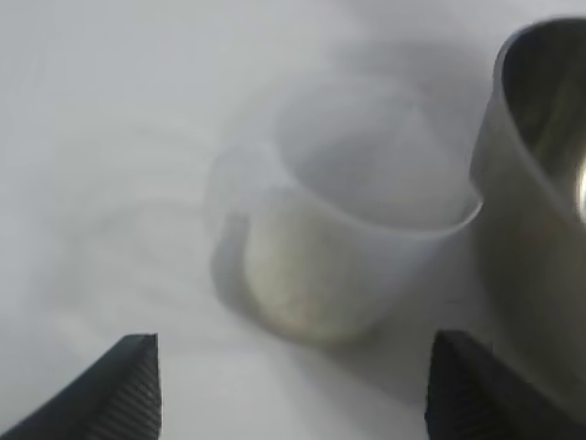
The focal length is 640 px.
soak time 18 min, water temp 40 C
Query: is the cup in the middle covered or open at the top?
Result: open at the top
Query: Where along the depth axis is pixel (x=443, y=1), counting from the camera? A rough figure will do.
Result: About 48 cm
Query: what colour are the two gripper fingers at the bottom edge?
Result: black
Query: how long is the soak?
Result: The soak is 18 minutes.
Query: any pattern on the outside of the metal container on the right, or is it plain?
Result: plain, no pattern
